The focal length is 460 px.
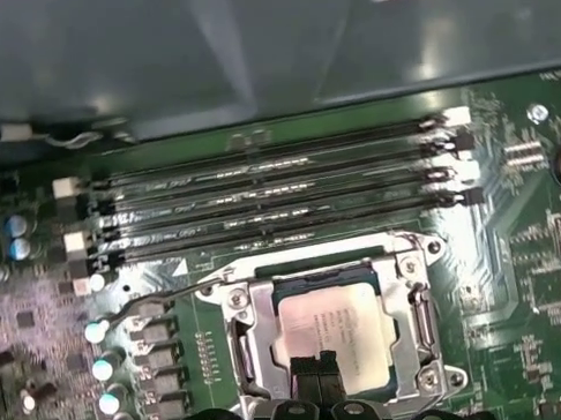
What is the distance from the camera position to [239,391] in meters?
0.185

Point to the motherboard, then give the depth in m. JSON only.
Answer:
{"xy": [522, 297], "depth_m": 0.188}

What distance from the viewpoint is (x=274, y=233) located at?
0.185m

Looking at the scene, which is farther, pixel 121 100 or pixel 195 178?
pixel 195 178

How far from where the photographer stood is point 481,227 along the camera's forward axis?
187mm

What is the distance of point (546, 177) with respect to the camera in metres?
0.186

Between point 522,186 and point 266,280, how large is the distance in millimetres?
112

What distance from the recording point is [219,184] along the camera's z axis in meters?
0.184

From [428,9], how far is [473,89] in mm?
106

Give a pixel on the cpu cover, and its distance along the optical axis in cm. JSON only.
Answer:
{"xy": [420, 320], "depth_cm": 18.2}

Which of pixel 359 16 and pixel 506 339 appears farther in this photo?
pixel 506 339

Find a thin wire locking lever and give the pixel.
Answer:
(169, 294)

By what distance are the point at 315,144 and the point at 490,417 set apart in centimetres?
13.2

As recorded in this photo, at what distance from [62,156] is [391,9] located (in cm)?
14.7

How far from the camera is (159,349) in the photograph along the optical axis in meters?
0.182

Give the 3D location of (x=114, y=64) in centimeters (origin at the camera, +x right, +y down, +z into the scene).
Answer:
(-3.3, -2.9, 9.2)

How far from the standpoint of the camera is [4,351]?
18.8 cm

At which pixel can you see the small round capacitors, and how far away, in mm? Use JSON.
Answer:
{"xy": [105, 366], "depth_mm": 180}

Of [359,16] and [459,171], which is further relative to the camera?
[459,171]

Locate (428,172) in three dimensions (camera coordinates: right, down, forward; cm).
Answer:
(5.9, -1.5, 18.2)

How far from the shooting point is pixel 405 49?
0.390 ft
